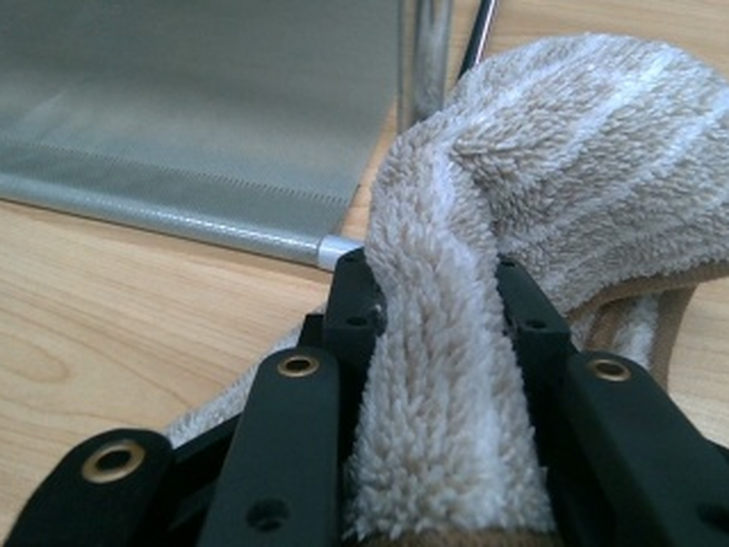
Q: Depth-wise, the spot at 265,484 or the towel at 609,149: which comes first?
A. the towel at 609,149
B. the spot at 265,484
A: B
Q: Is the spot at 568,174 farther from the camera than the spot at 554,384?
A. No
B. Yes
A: B
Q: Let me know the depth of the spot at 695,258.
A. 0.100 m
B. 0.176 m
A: A
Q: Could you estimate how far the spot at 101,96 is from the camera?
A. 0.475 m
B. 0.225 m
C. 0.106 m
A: B
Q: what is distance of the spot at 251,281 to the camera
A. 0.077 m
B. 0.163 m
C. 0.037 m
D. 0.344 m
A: B
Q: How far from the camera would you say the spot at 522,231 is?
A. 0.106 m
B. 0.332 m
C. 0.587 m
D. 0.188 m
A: A
